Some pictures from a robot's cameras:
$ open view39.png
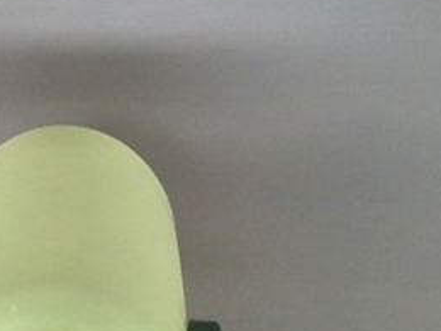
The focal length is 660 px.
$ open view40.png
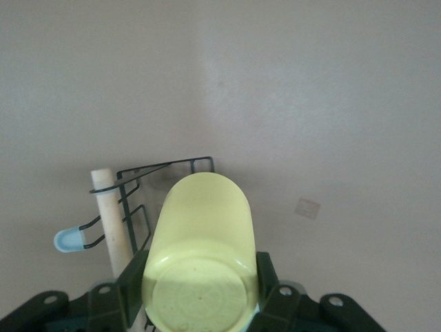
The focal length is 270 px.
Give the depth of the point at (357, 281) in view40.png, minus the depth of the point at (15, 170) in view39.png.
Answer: 190 mm
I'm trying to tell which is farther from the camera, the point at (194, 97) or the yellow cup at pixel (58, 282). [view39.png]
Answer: the point at (194, 97)
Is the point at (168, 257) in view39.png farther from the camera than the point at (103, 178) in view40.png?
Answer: nope
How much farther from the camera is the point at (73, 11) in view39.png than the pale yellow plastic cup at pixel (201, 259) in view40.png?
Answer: 179 mm
